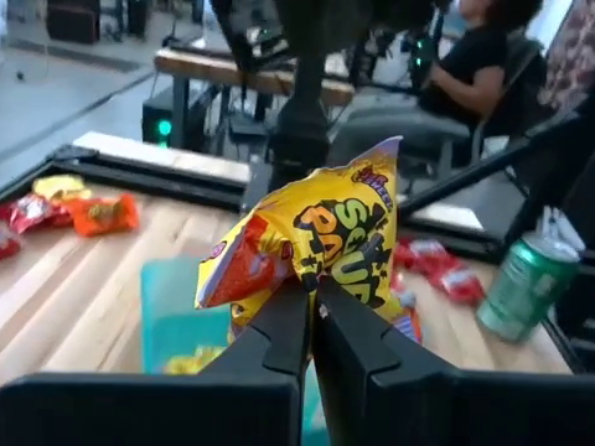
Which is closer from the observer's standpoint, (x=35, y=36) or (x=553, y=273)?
(x=553, y=273)

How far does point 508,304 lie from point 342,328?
466mm

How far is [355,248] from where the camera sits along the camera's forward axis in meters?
0.115

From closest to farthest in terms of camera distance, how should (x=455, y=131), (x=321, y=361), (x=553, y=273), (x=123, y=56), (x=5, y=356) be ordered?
(x=321, y=361) < (x=5, y=356) < (x=553, y=273) < (x=455, y=131) < (x=123, y=56)

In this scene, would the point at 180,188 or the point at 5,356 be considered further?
the point at 180,188

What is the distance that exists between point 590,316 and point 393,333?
755 millimetres

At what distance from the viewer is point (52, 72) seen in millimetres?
3798

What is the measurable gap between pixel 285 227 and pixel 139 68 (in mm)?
5057

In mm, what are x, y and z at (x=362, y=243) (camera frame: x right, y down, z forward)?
(18, 6, 117)

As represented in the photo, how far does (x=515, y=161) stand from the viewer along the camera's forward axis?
55.7 centimetres

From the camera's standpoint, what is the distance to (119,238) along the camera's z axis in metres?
0.513

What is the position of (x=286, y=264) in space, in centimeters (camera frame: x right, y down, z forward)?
(-0.3, 1.1, 10.3)

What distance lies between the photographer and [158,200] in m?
0.611

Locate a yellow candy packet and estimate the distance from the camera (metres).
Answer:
[340,242], 0.112 metres

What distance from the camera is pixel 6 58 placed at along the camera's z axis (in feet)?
12.726

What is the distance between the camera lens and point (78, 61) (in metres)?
4.275

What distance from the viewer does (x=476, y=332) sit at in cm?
49.7

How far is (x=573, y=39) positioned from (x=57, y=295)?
3.936 m
